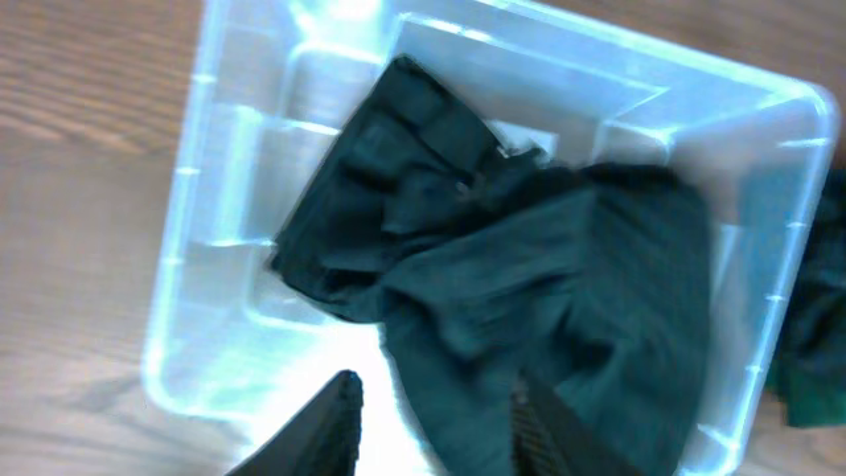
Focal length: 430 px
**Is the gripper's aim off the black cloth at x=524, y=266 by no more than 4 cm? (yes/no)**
no

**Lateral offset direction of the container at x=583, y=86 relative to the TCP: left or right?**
right

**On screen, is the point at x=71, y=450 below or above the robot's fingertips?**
below

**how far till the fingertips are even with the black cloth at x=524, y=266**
about 17.7 cm

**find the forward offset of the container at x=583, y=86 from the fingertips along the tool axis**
about 27.4 cm

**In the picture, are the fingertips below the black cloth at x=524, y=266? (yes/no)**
yes

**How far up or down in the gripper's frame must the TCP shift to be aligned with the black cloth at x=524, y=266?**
down 7.0 cm

